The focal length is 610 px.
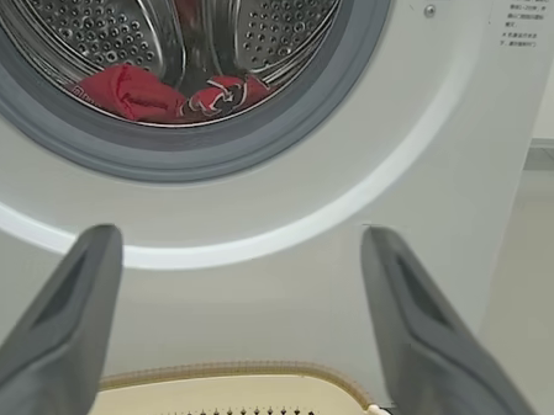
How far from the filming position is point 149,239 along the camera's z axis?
1.655 feet

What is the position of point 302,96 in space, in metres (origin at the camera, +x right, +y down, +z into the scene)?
(0.019, -0.082, 0.447)

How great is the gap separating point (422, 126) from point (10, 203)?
1.070 feet

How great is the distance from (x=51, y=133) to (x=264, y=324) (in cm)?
24.5

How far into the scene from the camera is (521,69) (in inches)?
17.09

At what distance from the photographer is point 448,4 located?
1.375 feet

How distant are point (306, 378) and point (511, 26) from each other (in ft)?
1.037

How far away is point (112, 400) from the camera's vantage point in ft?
1.652

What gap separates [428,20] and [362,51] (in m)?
0.052

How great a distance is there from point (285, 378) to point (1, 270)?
0.810ft

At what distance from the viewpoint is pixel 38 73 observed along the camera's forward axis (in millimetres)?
460

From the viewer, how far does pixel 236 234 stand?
1.668 feet

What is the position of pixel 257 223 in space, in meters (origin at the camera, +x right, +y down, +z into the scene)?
(-0.016, 0.013, 0.505)

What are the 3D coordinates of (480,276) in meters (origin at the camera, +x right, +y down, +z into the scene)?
(0.176, 0.059, 0.543)

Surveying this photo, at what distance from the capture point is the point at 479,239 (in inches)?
20.43

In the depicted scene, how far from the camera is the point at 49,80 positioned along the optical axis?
0.471m

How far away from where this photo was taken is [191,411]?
0.526 metres

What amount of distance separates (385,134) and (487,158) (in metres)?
0.081
